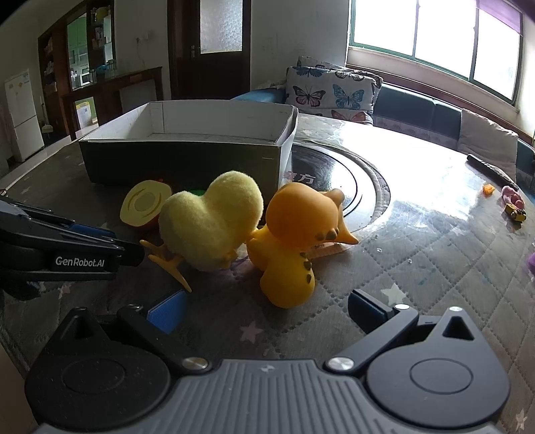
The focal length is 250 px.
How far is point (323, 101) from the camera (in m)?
1.432
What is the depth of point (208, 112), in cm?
39.2
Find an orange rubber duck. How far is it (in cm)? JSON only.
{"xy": [294, 241], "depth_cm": 17.2}
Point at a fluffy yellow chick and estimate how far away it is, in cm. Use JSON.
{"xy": [211, 220], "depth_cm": 17.0}
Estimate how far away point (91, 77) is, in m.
1.811
